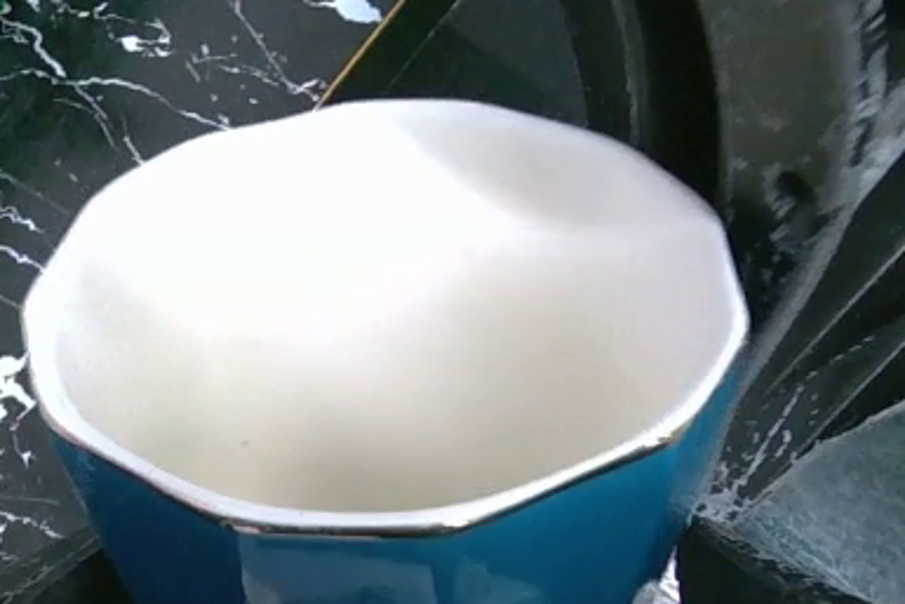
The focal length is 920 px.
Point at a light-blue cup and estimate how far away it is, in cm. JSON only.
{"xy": [381, 365], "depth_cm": 13.7}
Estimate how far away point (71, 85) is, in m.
0.35
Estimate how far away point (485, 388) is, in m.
0.13
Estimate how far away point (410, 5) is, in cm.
32.8
